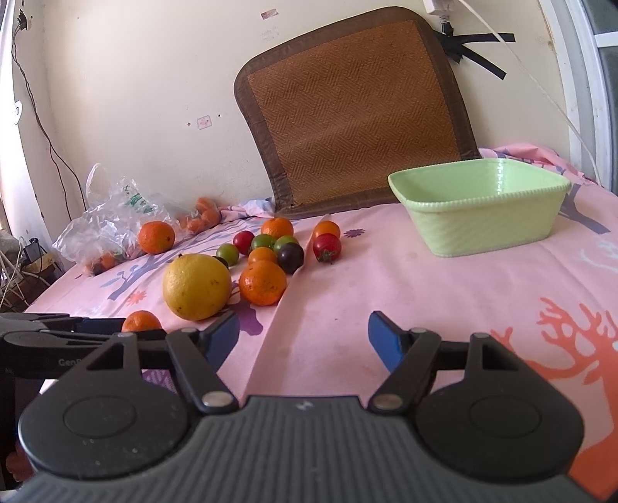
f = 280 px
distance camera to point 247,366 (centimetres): 17.8
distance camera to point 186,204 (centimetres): 64.2
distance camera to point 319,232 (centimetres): 30.9
